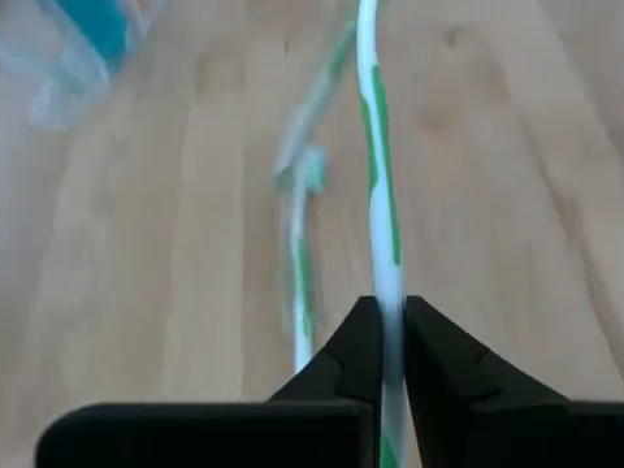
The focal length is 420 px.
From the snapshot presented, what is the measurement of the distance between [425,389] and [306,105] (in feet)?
0.856

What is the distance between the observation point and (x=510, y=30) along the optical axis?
0.984 ft

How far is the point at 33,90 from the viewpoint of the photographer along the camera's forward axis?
389 mm

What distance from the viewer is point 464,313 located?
0.215 m

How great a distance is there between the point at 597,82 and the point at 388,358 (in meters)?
0.272

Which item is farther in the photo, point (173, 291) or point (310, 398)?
point (173, 291)

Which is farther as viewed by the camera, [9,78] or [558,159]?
[9,78]

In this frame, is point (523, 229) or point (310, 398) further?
point (523, 229)

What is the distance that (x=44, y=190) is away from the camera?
0.328 m

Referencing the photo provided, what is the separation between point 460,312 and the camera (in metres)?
0.216

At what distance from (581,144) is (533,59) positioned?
0.260 ft

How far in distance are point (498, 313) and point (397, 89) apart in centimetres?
17.3

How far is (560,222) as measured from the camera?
22.5 centimetres

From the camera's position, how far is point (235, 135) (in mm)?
311

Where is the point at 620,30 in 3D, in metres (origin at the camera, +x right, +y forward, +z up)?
(0.218, 0.278, 0.144)

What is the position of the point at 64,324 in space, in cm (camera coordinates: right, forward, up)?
(-15.1, 26.9, -5.5)

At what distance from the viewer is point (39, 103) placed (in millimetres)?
378

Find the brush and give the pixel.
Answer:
[373,170]
